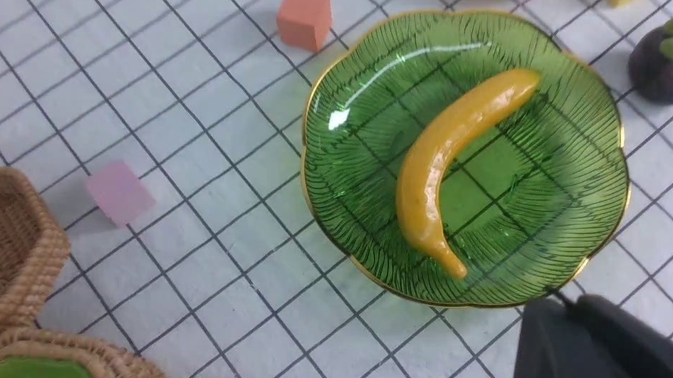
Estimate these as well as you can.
Operator: Could you estimate how far the spot at (56, 214) is from the camera? No need to be exact.
Robot: 480 mm or so.
Operator: Compared with the spot at (35, 243), is the spot at (564, 215) farther from the camera? Answer yes or no.
Robot: Yes.
Operator: Find which of the spot at (503, 290) and the spot at (112, 63) lies farther from the camera.
Robot: The spot at (112, 63).
Operator: The spot at (444, 285) is how far from the camera? No need to be exact.
Robot: The spot at (444, 285) sits about 439 mm away.
Operator: Estimate how far from the lens the spot at (199, 297) is. No need to be exact.
Robot: It's about 459 mm away.
